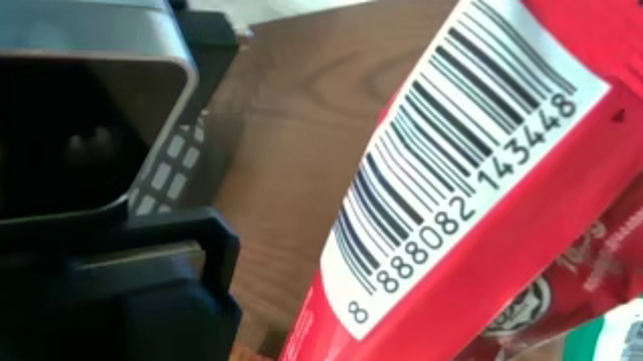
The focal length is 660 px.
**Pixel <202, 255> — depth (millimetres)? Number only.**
157

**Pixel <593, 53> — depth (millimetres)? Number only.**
62

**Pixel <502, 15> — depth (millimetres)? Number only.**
66

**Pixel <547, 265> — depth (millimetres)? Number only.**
65

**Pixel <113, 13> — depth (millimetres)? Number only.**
90

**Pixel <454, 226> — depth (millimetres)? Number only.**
67

